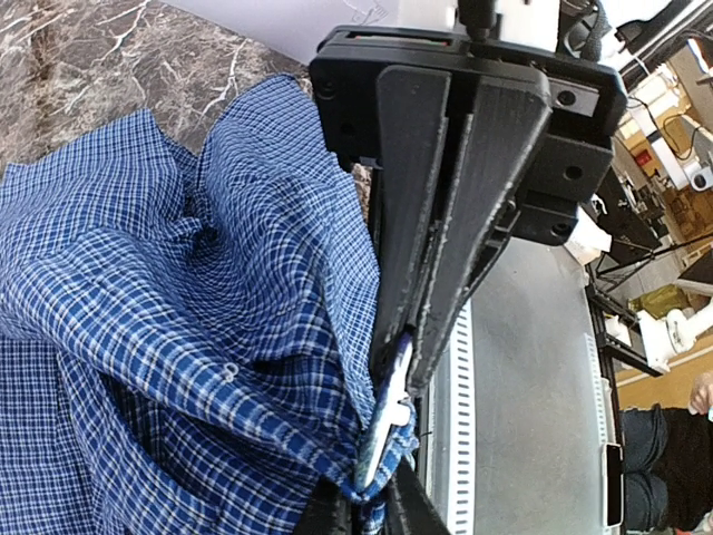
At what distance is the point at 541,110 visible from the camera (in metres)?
0.082

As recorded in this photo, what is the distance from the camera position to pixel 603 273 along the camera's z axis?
3065 mm

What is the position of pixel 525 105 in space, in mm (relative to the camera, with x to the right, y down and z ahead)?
(44, -41, 83)

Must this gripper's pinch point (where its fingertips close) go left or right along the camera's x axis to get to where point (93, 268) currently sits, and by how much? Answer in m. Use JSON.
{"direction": "left", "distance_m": 0.130}

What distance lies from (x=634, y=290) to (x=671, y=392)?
2.179 metres

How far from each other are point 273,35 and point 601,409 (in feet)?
2.801

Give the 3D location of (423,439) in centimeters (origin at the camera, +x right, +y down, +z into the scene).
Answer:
(7.4, 17.1, 34.8)

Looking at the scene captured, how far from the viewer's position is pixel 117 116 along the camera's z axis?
325mm

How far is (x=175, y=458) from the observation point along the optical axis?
167mm

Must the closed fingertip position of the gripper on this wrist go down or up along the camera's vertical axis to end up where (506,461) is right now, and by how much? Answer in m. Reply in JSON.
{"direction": "down", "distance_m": 0.180}

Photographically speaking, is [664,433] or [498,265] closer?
[498,265]

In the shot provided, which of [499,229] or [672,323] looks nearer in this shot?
[499,229]

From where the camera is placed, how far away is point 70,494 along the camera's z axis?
0.178 meters

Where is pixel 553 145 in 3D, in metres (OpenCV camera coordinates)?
(0.065, -0.039, 0.106)

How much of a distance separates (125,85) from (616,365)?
0.985 meters

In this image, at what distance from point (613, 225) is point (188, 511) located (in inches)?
149.44

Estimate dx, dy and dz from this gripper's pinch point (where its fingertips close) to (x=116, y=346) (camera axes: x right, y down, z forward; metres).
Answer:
(-0.100, -0.021, 0.046)

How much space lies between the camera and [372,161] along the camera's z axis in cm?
14.6

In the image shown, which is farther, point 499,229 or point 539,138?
point 499,229

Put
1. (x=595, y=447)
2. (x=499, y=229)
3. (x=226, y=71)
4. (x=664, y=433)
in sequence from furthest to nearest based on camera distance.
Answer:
(x=664, y=433) > (x=595, y=447) > (x=226, y=71) > (x=499, y=229)

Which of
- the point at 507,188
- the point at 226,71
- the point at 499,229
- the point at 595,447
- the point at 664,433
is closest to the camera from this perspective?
the point at 507,188

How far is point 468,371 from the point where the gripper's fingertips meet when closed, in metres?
0.361

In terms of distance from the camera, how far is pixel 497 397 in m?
0.428

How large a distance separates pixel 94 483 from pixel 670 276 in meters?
6.085

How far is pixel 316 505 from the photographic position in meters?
0.067

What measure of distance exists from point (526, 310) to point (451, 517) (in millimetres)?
338

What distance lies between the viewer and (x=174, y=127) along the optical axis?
35.8 centimetres
